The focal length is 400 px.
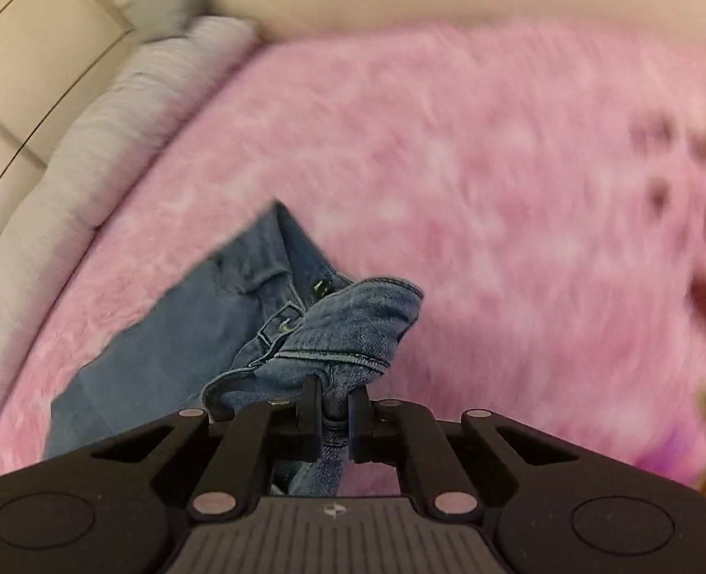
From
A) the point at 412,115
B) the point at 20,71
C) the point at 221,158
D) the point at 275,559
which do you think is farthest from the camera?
the point at 20,71

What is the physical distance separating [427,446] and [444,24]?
0.55 metres

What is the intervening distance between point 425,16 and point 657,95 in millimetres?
363

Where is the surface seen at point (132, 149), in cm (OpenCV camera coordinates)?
(-42.7, -27.0, 67.3)

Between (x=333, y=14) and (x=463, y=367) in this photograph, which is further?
(x=333, y=14)

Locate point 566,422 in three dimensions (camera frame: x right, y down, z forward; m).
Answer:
(0.128, 0.080, 0.208)

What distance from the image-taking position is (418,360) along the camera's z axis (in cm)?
27.9

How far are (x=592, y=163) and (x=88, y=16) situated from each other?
2.00 meters

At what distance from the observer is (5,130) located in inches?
48.02

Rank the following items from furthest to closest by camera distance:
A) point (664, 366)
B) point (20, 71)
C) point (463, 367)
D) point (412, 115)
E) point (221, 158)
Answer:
1. point (20, 71)
2. point (221, 158)
3. point (412, 115)
4. point (463, 367)
5. point (664, 366)

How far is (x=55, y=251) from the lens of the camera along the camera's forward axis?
640 mm

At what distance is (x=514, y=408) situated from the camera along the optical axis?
0.23m

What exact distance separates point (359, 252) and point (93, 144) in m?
0.66

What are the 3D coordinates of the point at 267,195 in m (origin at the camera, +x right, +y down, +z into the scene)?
(-0.100, -0.107, 0.460)

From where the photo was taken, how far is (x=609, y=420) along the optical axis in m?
0.19

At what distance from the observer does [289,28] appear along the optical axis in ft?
2.20

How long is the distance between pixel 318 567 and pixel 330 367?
91mm

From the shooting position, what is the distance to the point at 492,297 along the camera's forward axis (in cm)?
27.4

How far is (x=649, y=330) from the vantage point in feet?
0.66

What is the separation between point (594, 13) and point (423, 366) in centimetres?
44.6

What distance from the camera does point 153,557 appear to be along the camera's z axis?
0.04 m

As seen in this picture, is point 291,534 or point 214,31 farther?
point 214,31

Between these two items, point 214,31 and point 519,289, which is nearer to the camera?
point 519,289
